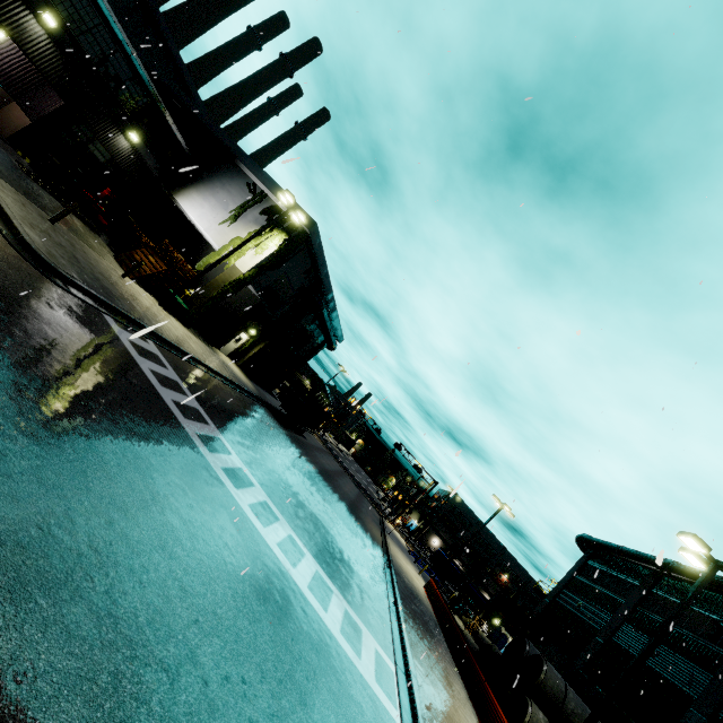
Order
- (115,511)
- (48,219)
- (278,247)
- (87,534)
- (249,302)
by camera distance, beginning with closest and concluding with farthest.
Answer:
(87,534) → (115,511) → (48,219) → (278,247) → (249,302)

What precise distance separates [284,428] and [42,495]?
26106 millimetres

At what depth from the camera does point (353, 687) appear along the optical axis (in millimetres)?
8055

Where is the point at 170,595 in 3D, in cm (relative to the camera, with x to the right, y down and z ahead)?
(-283, 346, 534)

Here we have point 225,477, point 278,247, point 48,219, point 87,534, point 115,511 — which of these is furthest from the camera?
point 278,247

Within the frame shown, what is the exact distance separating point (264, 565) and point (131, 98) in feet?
83.7

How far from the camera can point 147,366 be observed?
12008mm

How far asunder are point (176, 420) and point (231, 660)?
22.6 ft

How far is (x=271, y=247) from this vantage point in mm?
23531

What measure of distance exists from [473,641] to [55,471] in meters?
29.3

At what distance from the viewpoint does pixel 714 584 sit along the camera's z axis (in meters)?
20.4

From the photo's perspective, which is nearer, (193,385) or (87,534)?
(87,534)

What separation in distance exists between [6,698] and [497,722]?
16631 mm

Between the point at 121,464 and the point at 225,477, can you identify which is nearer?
the point at 121,464

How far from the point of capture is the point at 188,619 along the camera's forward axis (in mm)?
5301

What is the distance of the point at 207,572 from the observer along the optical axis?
6.55 meters

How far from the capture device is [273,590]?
323 inches

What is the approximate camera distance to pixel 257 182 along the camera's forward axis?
25359 millimetres

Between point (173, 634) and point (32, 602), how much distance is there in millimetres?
1914

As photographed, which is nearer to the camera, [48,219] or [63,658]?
[63,658]

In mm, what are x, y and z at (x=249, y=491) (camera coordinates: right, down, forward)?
(-3598, 4176, 11570)

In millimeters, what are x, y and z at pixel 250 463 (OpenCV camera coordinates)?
(-4319, 3968, 14031)

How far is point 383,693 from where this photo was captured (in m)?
9.20
